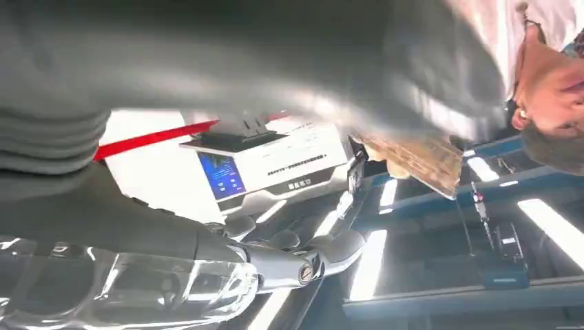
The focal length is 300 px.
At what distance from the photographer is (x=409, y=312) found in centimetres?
213.3

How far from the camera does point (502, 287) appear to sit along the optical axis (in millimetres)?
1811

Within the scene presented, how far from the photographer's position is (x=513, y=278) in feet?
5.680

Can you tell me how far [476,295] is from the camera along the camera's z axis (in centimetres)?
188.6

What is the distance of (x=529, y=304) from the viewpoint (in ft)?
5.734

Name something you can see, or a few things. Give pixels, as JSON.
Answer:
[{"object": "card", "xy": [416, 157]}]
